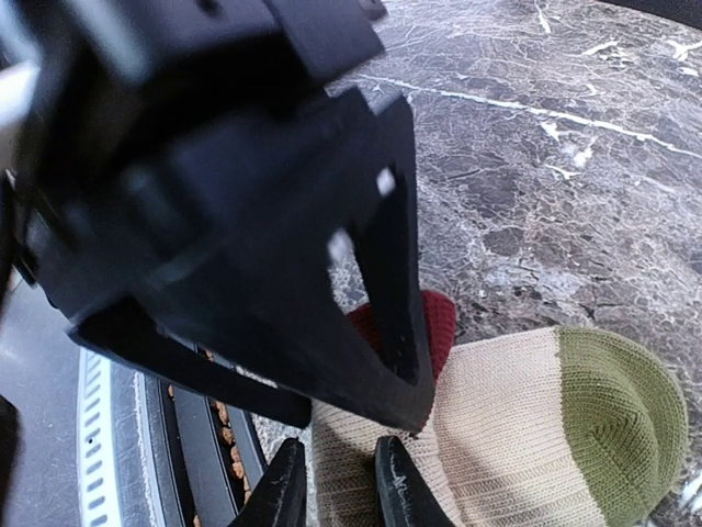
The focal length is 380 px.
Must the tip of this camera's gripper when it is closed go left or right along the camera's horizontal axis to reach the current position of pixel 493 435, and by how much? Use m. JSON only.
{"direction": "right", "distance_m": 0.045}

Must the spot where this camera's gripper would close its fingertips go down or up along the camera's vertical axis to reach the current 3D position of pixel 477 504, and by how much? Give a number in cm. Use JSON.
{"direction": "down", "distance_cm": 1.9}

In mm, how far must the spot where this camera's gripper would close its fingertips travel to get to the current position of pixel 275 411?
24

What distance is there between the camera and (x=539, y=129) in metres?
0.176

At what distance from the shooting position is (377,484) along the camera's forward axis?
2.98 inches

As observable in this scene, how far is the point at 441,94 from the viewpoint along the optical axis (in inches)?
9.27

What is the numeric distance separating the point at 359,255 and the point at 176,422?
0.456 feet

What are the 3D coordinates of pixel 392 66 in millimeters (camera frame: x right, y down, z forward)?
(44, -173, 297)

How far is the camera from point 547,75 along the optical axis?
203mm

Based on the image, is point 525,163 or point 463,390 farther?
point 525,163

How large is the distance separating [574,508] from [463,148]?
0.576 ft

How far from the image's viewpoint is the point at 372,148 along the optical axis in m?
0.068

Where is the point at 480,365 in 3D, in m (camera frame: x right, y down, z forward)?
(0.046, 0.033, 0.115)

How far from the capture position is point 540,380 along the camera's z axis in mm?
98

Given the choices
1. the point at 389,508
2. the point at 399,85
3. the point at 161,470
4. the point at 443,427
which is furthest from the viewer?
the point at 399,85

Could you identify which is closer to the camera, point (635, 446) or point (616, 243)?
point (635, 446)

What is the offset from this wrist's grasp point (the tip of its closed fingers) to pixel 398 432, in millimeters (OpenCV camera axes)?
(17, -2, 10)

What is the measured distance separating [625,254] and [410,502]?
4.79 inches

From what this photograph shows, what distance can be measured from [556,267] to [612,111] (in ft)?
0.379

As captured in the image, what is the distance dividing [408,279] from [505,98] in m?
0.183

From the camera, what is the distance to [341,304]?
0.531 ft

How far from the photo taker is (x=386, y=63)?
1.003ft

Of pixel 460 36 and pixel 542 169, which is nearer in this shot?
pixel 542 169

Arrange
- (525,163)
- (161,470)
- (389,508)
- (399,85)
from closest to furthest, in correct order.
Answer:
(389,508)
(161,470)
(525,163)
(399,85)

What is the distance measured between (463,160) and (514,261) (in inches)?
2.81

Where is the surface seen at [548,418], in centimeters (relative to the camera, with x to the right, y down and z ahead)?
(6.1, 4.5, 9.2)

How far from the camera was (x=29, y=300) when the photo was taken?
1.175 feet
